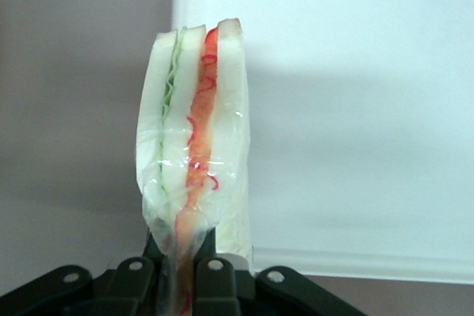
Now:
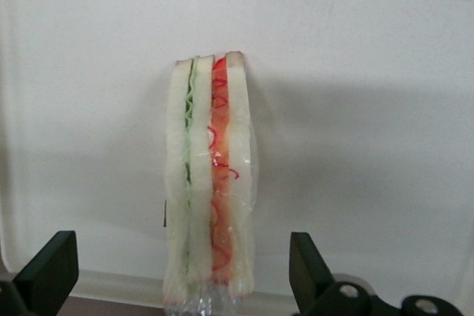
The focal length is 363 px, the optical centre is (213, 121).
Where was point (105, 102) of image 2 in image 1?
[279, 91]
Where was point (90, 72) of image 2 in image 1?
[268, 64]
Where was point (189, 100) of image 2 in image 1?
moved
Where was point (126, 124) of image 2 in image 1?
[295, 111]
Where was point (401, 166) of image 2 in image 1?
out of view
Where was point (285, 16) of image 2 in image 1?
[447, 15]
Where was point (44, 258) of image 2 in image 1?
on the gripper
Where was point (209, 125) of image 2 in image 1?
moved
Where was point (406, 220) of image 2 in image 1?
out of view
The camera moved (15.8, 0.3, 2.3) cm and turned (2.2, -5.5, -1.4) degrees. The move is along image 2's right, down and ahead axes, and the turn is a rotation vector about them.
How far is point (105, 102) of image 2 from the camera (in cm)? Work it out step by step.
Same point in image 1: (279, 91)
Lens distortion: small
Corrected for the turn = (279, 91) rotated by (-2.2, 5.5, 1.4) degrees = (316, 107)
Shift in x = 316 - 105 = 211 px
Pixels from centre = 316 - 213 = 103 px
Depth = (focal length · move right - pixels from centre · move ahead) / shift = (363 · 15.8 - 103 · 2.3) / 211 = (5735.4 - 236.9) / 211 = 5498.5 / 211 = 26.1 cm
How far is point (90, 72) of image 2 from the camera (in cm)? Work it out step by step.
Same point in image 1: (268, 64)
Lens distortion: small
Corrected for the turn = (268, 64) rotated by (-2.2, 5.5, 1.4) degrees = (305, 79)
Shift in x = 305 - 90 = 215 px
Pixels from centre = 305 - 213 = 92 px
Depth = (focal length · move right - pixels from centre · move ahead) / shift = (363 · 15.8 - 92 · 2.3) / 215 = (5735.4 - 211.6) / 215 = 5523.8 / 215 = 25.7 cm
